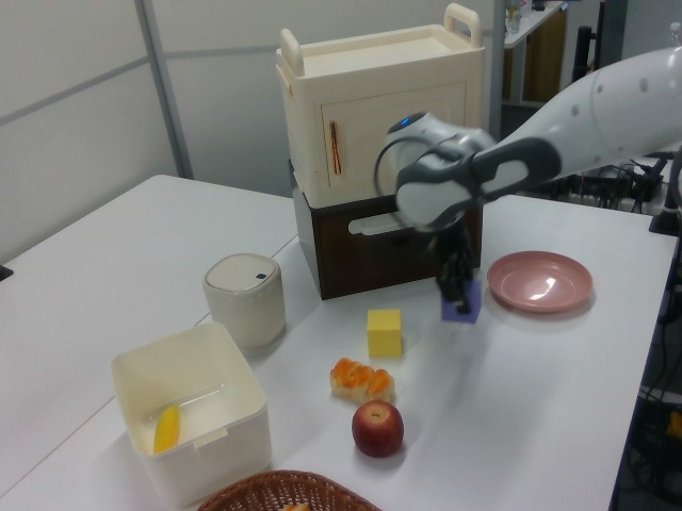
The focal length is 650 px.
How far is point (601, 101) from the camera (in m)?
0.709
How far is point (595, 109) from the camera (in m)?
0.715
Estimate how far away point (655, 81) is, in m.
0.663
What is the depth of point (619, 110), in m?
0.693
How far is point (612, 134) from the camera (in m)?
0.711
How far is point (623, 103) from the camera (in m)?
0.688
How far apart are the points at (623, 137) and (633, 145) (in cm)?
1.4
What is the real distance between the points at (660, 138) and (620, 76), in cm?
7.9
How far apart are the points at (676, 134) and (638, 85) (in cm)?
6.5
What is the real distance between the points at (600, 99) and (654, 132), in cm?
6.7
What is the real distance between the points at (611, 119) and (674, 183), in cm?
10.7
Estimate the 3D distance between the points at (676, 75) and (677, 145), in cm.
8.1
